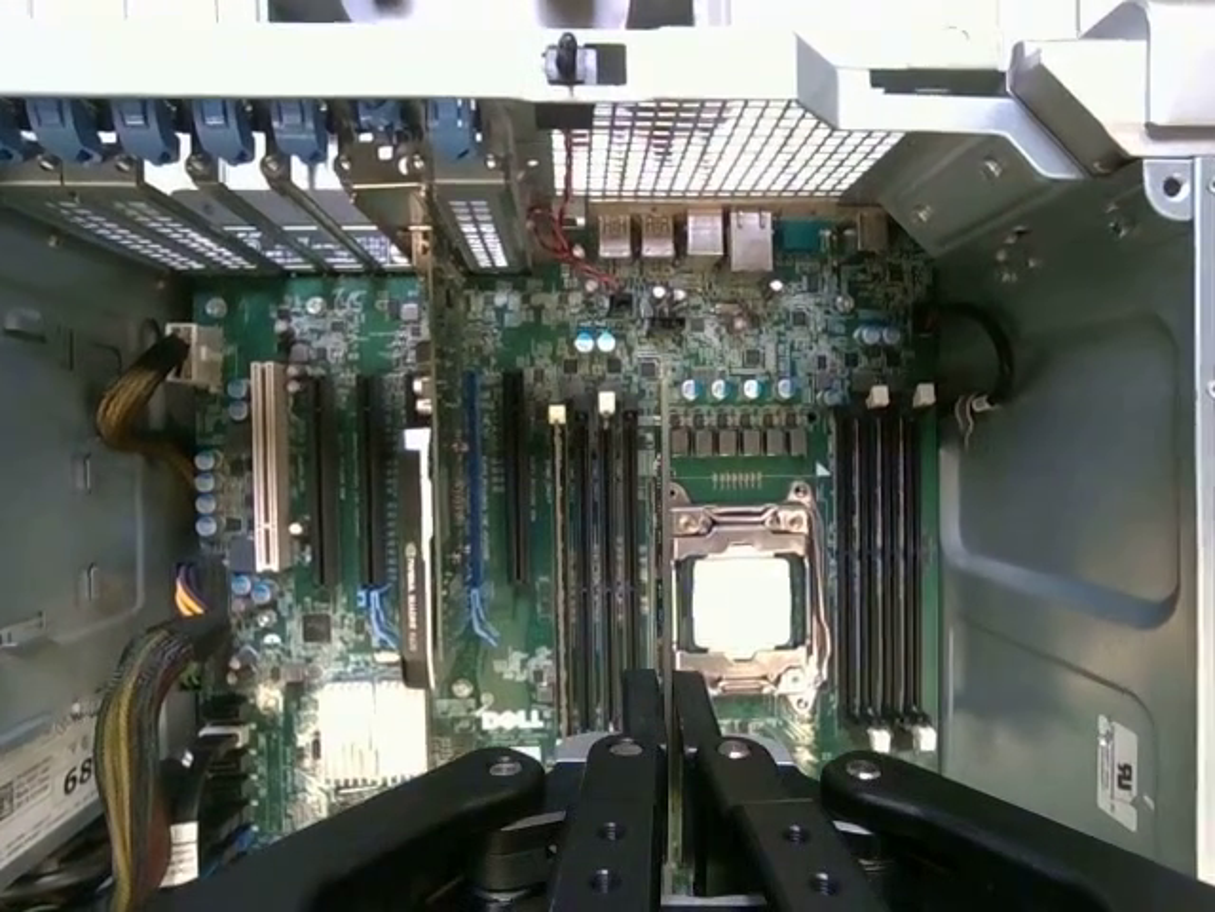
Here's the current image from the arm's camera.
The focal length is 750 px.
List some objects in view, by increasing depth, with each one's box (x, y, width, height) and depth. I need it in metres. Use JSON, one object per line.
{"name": "multicolored cable bundle", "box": [95, 612, 133, 300], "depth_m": 0.235}
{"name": "multicolored cable bundle", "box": [95, 334, 99, 149], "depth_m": 0.247}
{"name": "green motherboard", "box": [194, 217, 744, 623], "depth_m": 0.259}
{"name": "multicolored cable bundle", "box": [175, 564, 32, 54], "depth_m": 0.280}
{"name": "red wire", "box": [530, 131, 89, 158], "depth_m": 0.300}

